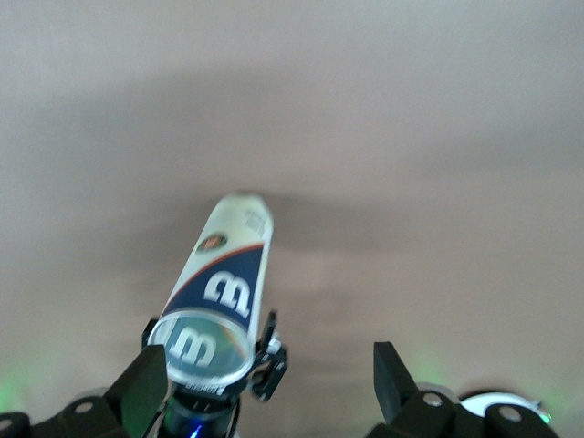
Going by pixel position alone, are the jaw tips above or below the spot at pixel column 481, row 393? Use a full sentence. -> In the photo, the jaw tips are above the spot at pixel column 481, row 393.
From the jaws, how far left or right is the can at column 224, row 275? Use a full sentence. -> The horizontal offset in the image from the tool tip to the can at column 224, row 275 is 1.7 in to the left.
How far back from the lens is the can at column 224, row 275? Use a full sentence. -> The can at column 224, row 275 lies at roughly 11.0 in from the camera.
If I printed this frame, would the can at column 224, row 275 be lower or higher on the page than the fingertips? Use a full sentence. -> In the frame, the can at column 224, row 275 appears higher than the fingertips.
